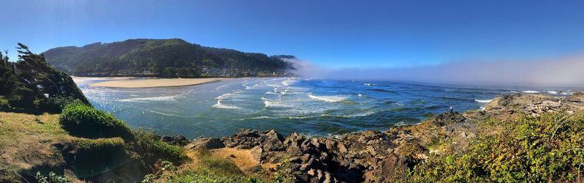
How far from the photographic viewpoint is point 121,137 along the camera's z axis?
12293mm

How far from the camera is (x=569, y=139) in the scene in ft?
14.2

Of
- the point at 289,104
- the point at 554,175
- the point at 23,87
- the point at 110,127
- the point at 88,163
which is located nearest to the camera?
the point at 554,175

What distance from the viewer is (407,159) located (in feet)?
34.8

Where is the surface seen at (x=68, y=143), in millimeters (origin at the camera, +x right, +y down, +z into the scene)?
(-8479, 1981, 9921)

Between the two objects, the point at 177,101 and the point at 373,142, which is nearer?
the point at 373,142

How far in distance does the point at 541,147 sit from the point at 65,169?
1287 cm

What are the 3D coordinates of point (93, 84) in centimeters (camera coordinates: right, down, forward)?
(-5427, -190, 7115)

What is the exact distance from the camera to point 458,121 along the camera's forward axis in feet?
78.1

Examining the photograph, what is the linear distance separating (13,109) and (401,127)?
2722 centimetres

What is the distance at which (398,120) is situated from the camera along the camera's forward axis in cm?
2819

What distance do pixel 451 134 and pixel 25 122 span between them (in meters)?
25.3

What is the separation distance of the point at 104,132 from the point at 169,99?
30636 mm

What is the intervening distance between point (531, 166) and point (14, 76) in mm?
25860

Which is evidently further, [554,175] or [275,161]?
[275,161]

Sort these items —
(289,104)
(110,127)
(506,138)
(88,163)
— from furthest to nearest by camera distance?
1. (289,104)
2. (110,127)
3. (88,163)
4. (506,138)

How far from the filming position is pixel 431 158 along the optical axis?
19.5 feet

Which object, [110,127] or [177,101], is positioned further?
[177,101]

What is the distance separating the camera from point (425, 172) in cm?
556

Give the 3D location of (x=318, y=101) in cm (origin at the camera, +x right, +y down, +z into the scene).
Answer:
(429, 160, 4185)

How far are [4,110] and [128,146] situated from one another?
801 cm

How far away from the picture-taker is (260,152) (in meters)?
15.2

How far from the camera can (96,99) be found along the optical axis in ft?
134
